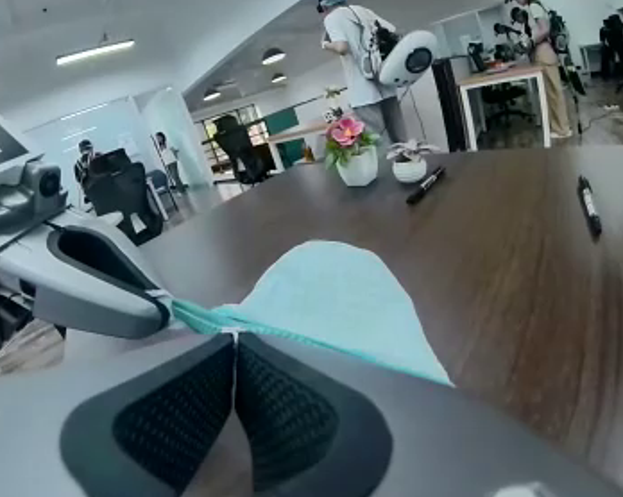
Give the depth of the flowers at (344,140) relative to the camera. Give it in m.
Close to 0.501 m.

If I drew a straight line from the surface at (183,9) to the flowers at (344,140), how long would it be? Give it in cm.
About 477.5 cm.

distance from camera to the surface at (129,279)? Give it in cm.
It's 14.1 cm away.

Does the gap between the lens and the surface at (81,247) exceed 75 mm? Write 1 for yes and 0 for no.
1

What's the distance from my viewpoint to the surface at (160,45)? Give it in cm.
Somewhere near 370.9 cm.

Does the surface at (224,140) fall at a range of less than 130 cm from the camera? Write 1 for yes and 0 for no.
0

